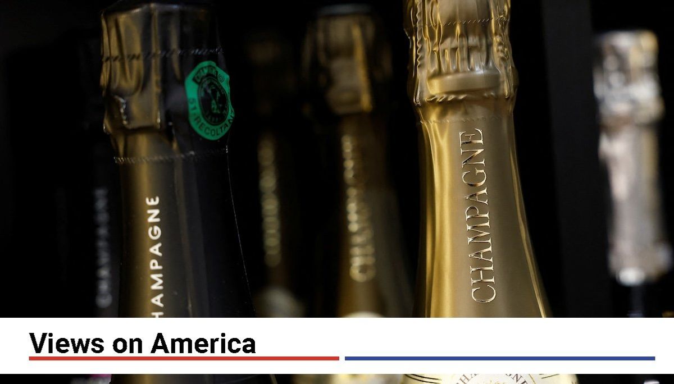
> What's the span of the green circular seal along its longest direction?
27 millimeters
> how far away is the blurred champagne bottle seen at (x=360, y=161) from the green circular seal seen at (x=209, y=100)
103 millimeters
